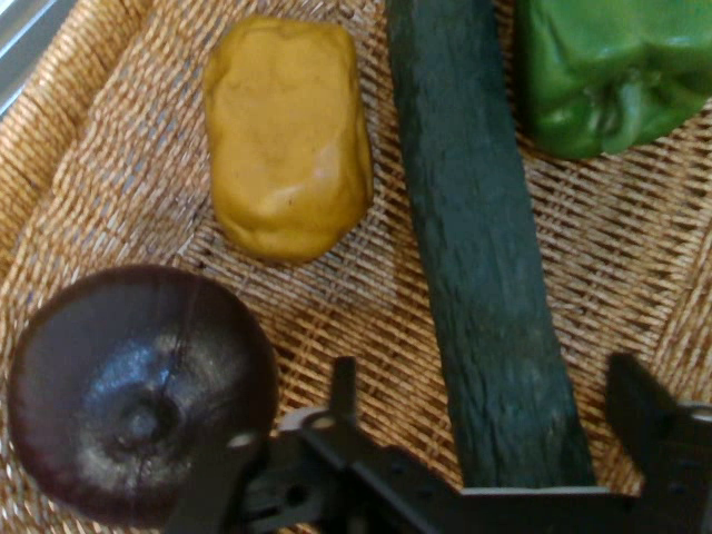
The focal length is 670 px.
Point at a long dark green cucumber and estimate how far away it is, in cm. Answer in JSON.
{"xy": [478, 221], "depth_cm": 20.0}
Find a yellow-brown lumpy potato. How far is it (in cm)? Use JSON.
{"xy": [286, 132], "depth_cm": 22.1}
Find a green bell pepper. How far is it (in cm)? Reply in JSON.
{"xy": [613, 67], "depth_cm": 20.9}
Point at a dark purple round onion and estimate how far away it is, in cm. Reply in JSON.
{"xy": [138, 388], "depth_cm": 18.9}
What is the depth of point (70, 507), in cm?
19.5
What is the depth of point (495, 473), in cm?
18.4
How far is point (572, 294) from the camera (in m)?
0.25
